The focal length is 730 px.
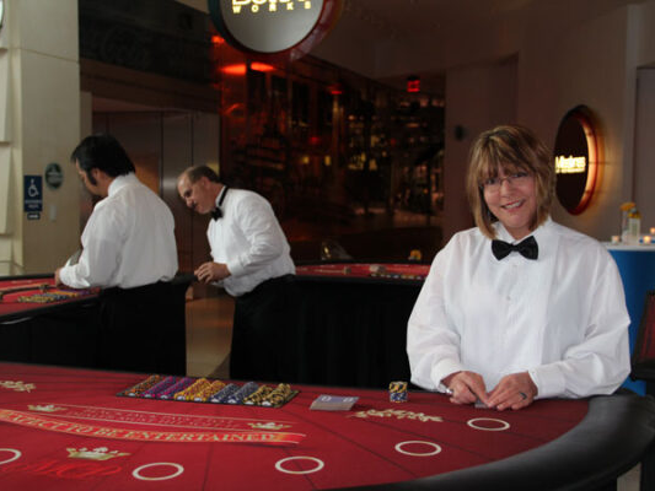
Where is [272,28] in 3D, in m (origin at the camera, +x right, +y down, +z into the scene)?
(-0.26, -1.02, 3.44)

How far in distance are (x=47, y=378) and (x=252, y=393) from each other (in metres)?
0.66

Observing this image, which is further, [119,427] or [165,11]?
[165,11]

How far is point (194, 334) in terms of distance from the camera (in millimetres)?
7874

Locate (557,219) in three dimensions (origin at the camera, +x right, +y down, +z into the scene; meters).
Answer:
(3.38, -0.39, 10.78)

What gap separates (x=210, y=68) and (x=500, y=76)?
619cm

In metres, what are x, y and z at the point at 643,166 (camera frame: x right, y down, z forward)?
(3.88, -0.97, 9.01)

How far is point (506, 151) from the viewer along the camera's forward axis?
190cm

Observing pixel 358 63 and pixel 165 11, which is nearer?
pixel 165 11

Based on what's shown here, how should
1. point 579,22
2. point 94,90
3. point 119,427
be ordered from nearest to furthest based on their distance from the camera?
point 119,427 → point 94,90 → point 579,22

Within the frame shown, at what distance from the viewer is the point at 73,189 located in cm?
640

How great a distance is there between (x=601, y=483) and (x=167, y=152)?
9.45 meters

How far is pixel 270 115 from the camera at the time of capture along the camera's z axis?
11.3 meters

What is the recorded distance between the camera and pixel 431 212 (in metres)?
16.8

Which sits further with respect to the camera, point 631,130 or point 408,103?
point 408,103

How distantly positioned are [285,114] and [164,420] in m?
10.3

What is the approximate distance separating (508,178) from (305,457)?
0.92 meters

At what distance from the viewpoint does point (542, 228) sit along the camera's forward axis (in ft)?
6.58

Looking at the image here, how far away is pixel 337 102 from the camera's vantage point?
44.3 feet

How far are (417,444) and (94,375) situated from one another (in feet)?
3.53

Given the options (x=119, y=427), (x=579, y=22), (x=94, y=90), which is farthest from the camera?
(x=579, y=22)

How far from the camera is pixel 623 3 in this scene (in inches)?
356

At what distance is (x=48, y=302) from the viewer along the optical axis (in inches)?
150
